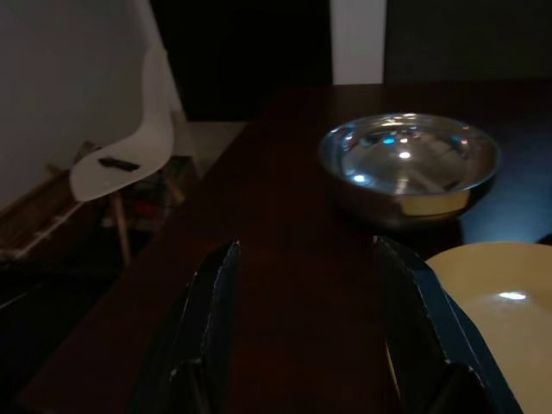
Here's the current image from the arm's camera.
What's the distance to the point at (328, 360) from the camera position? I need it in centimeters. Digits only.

24.6

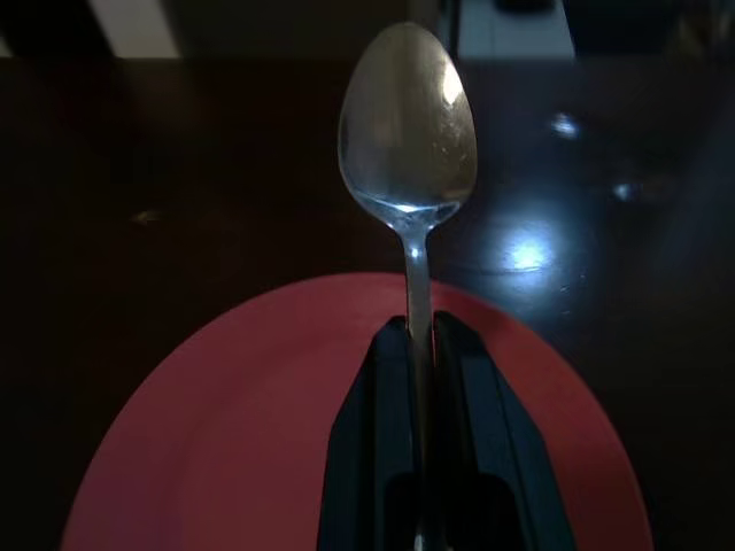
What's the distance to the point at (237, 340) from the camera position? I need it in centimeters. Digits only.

22.6

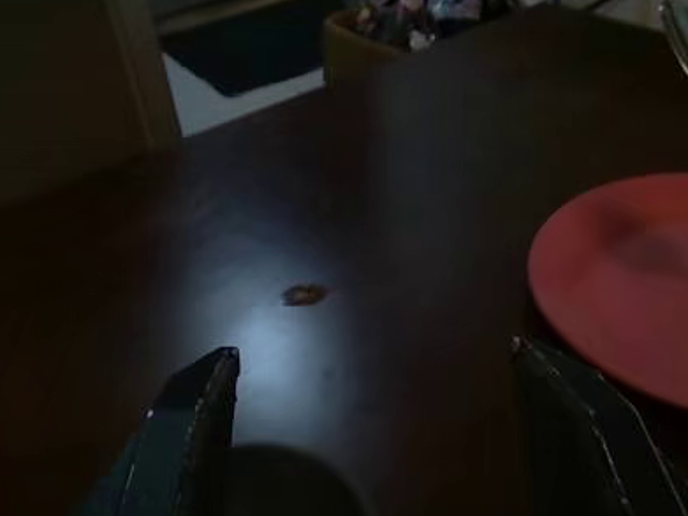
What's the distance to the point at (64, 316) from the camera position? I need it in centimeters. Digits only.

44.3

